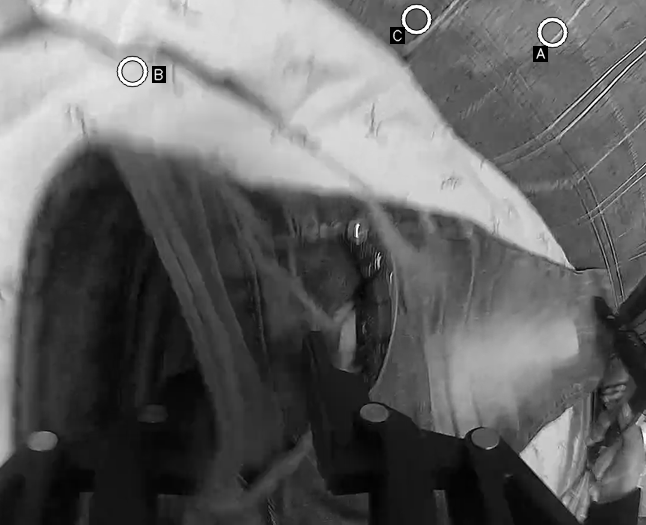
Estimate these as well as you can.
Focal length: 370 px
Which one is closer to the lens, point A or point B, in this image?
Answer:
Going with point B.
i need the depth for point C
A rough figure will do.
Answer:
Point C sits about 20 cm away.
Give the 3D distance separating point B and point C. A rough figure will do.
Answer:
Approximately 18 cm.
